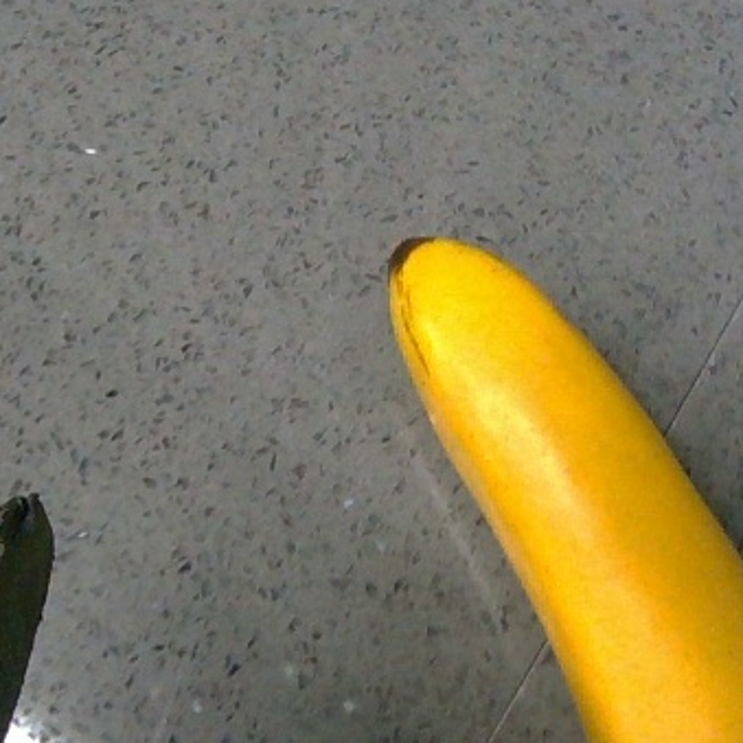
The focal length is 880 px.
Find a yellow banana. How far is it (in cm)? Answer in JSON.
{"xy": [706, 739], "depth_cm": 14.1}
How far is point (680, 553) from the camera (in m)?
0.151
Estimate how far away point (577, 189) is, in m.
0.220
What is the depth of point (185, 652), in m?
0.183
